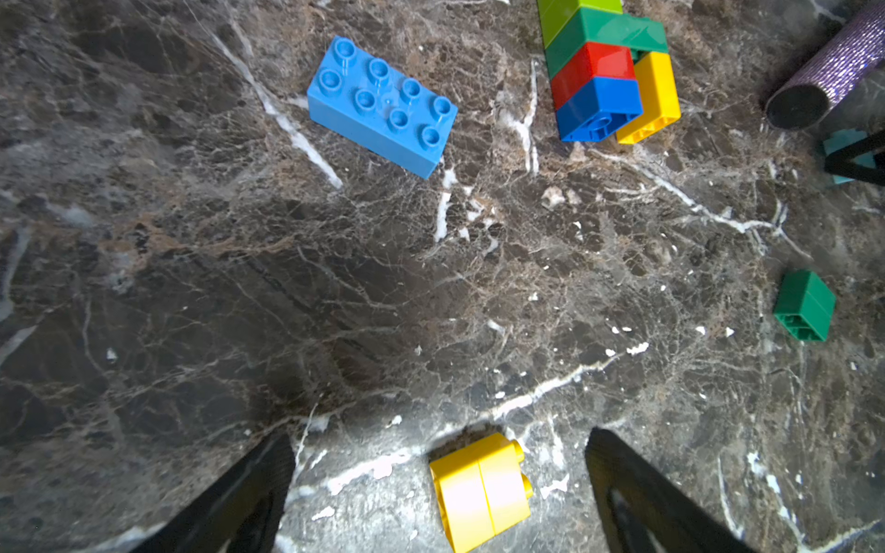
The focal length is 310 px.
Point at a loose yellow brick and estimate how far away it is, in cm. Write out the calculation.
Pixel: (481, 491)
Edges: (440, 511), (523, 473)
Size in pixels = √((523 − 440)² + (511 − 473)²) = 91 px
Real size ≈ 4.1 cm
Depth = focal length × real size / size in pixels = 310 × 4.1 / 91 = 14.0 cm
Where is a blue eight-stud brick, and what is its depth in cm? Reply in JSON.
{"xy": [380, 104], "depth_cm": 14.2}
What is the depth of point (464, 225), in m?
0.168
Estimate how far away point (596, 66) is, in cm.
16.9
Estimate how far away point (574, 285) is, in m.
0.185
